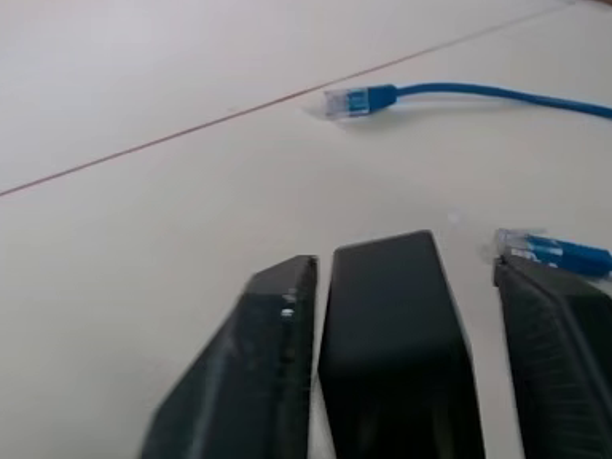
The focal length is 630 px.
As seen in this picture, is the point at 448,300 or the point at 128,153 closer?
the point at 448,300

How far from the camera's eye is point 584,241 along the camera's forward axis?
236 millimetres

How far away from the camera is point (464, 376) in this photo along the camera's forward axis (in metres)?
0.072

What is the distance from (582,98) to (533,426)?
1.127ft

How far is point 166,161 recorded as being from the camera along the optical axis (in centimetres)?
23.5

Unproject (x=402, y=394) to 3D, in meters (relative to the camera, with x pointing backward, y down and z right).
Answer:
(-0.072, 0.019, 0.011)

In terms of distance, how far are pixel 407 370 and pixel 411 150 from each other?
0.215 metres

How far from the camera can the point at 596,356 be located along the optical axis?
6.3cm

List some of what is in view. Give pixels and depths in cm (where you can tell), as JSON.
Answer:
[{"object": "blue Ethernet cable", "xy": [582, 258]}, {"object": "small black box", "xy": [384, 324], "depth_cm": 7.8}]

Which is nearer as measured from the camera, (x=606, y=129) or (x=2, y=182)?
(x=2, y=182)

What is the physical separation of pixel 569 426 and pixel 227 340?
0.126 feet

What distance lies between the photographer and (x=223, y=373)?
67mm

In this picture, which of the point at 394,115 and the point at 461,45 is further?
the point at 461,45

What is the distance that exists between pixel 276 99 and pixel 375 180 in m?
0.075

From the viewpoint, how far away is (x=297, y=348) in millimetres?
72

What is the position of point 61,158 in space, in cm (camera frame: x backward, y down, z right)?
(-22.7, -2.5, -8.6)

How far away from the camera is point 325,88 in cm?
31.6

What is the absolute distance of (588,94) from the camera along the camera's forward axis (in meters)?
0.378
